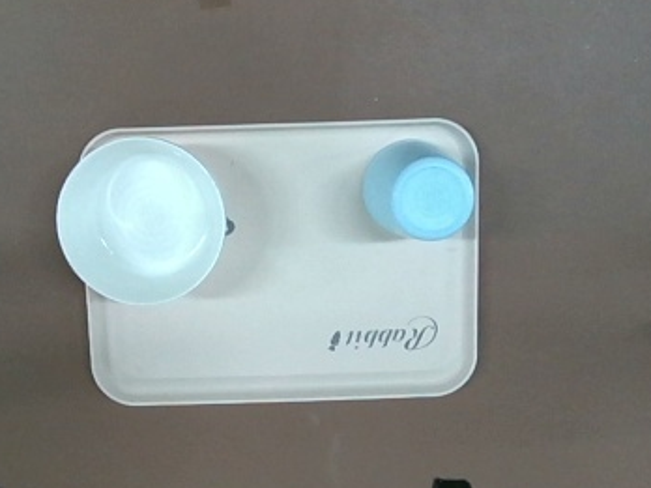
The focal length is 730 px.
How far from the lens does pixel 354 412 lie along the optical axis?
23.49 inches

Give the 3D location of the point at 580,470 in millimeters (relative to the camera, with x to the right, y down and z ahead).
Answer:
(209, 186, 620)

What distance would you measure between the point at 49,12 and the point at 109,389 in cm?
29.9

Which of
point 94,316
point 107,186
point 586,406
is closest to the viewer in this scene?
point 107,186

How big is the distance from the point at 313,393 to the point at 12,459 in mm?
254

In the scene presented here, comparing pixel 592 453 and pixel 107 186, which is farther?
pixel 592 453

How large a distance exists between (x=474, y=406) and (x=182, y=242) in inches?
10.67

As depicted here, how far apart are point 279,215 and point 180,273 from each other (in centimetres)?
8.9

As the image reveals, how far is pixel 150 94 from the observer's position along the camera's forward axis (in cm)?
54.2

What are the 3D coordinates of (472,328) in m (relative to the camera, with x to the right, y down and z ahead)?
(0.116, 0.067, 0.592)

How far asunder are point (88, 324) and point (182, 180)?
5.60 inches

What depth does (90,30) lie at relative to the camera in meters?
0.531

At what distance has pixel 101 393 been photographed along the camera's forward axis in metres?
0.578

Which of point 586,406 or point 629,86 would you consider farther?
point 586,406

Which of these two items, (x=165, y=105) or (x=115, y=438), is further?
(x=115, y=438)

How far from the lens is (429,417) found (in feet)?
1.977

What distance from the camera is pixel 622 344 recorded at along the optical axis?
605mm

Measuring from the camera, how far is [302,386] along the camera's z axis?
589 mm

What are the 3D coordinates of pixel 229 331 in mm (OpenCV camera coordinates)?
(-78, 70, 577)

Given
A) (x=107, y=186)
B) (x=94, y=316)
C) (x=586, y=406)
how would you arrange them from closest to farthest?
(x=107, y=186) → (x=94, y=316) → (x=586, y=406)

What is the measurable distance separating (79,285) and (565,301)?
387 mm

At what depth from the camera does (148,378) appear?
1.896ft

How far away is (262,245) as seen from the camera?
1.865ft
